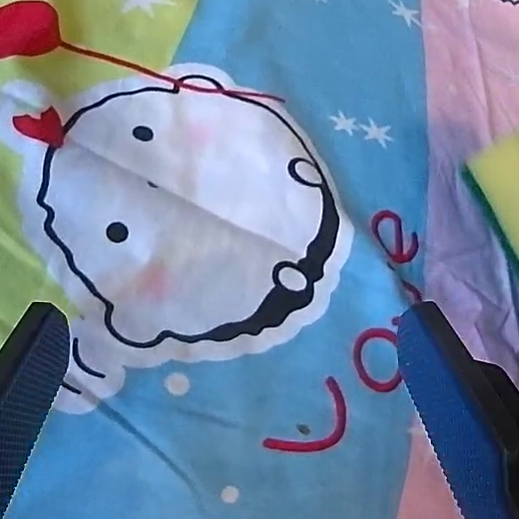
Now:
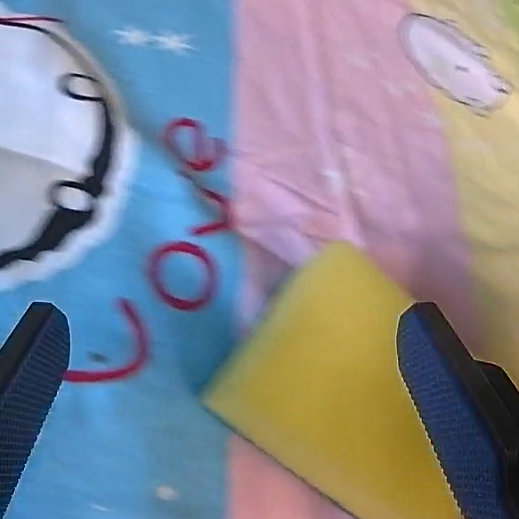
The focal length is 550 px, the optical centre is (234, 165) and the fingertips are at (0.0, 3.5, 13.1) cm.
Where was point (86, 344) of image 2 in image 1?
[294, 415]
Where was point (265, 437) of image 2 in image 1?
[425, 509]
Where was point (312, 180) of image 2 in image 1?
[487, 279]
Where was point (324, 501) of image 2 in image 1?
out of view
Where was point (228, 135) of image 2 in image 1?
[422, 230]
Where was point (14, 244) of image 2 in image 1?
[239, 318]
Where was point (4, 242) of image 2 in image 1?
[229, 315]
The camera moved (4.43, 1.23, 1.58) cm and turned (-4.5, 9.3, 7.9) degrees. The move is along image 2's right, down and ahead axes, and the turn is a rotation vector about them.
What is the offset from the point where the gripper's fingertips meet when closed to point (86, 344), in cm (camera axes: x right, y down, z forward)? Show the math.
In image 1: (294, 415)
Lens distortion: too large to triangulate
Estimated depth ~ 14.7 cm
Right of the camera ~ -4.2 cm
Down from the camera ~ 5.1 cm
Offset = (right, down, depth) - fingertips = (-4.2, 5.1, 14.7) - (0.0, 3.5, 13.1) = (-4.2, 1.6, 1.6) cm
If I closed now, would that point be between the fingertips? no
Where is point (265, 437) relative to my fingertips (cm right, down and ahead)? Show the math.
In image 1: (425, 509)
Lens distortion: too large to triangulate
Estimated depth ~ 14.7 cm
Right of the camera ~ 0.9 cm
Down from the camera ~ 8.0 cm
Offset = (right, down, depth) - fingertips = (0.9, 8.0, 14.7) - (0.0, 3.5, 13.1) = (0.9, 4.5, 1.6) cm
If I closed now, would that point be between the fingertips? no
